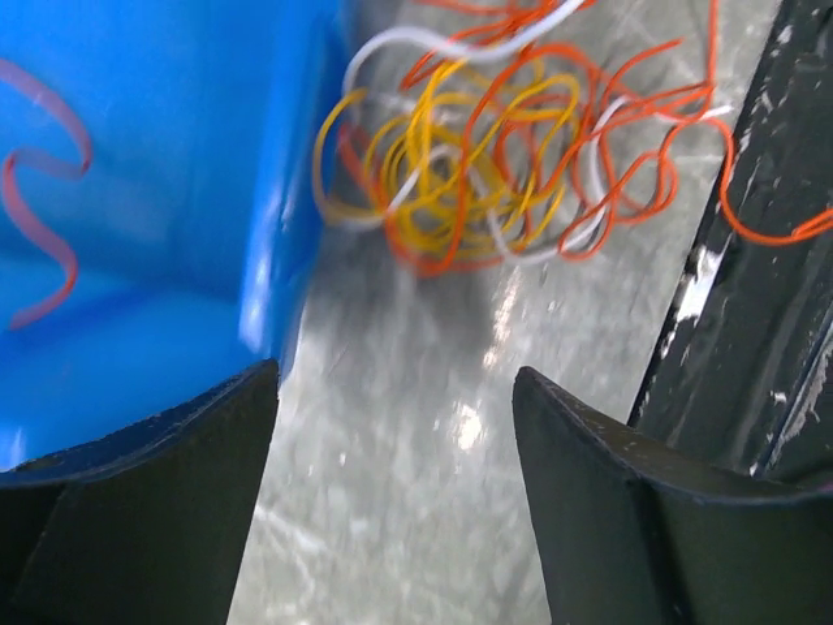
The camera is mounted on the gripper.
How far is the blue bin at 201,98 from my fingertips? [mm] Reply in plain English.
It measures 129 mm.
